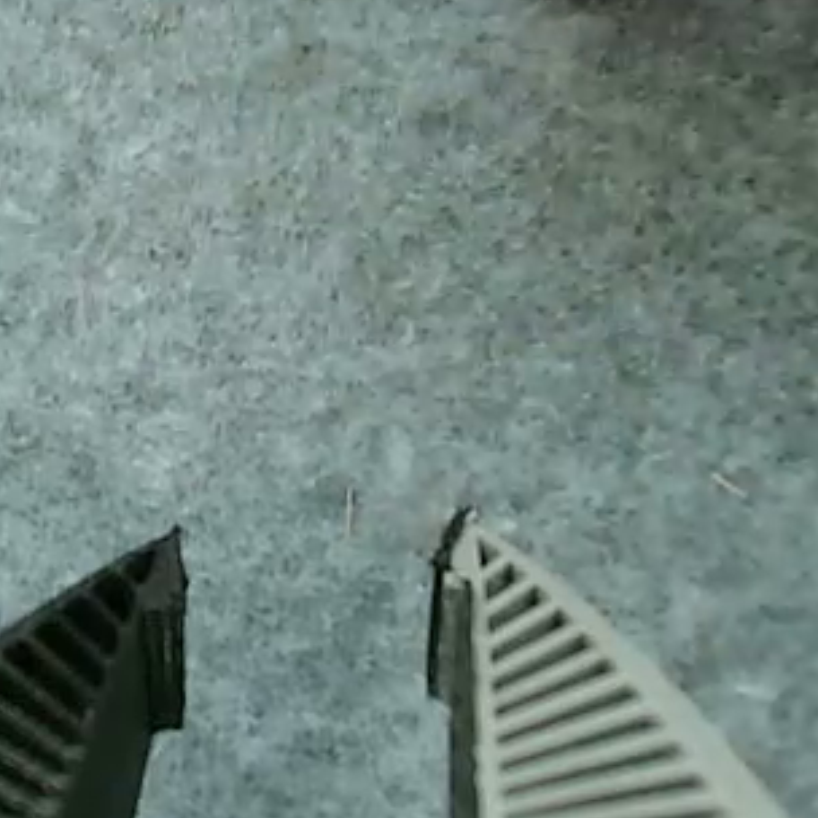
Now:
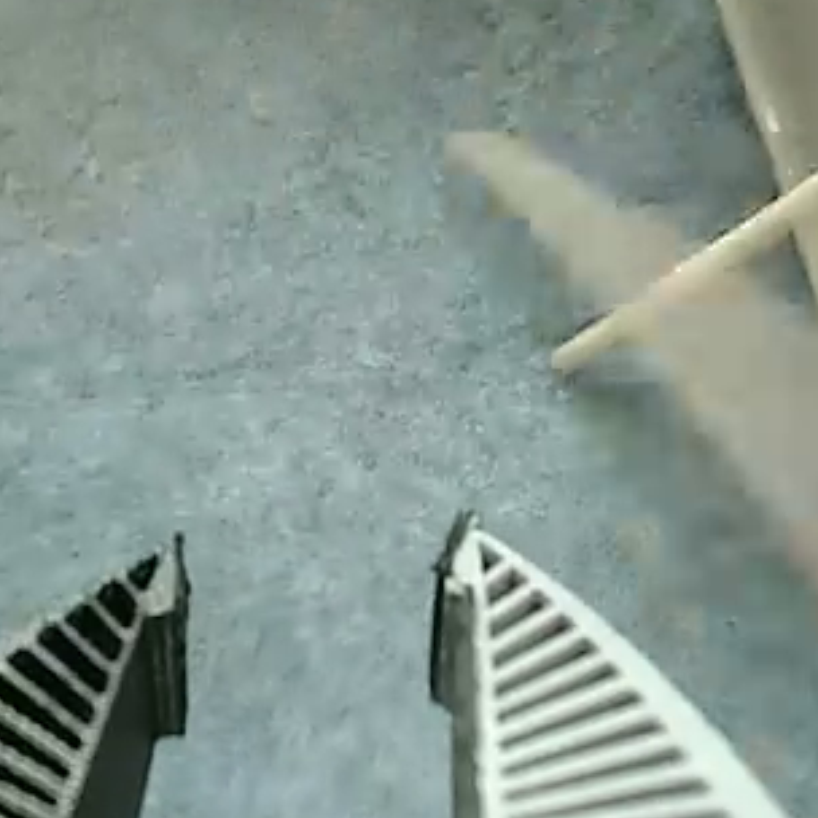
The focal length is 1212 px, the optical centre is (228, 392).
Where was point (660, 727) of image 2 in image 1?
on the gripper
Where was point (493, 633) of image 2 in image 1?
on the gripper
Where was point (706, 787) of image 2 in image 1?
on the gripper
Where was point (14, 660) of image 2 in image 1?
on the gripper
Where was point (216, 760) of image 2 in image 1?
out of view
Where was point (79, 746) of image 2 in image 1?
on the gripper
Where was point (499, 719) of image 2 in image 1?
on the gripper
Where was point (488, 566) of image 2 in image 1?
on the gripper
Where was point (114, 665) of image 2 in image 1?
on the gripper
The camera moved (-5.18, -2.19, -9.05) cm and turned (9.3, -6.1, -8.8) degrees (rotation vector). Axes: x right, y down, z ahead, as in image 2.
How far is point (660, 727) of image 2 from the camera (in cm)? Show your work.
Match in image 1: it moves with the camera, so can't triangulate
Estimated depth: about 9.3 cm
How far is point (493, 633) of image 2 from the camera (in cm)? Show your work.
Match in image 1: it moves with the camera, so can't triangulate
Estimated depth: about 10.7 cm
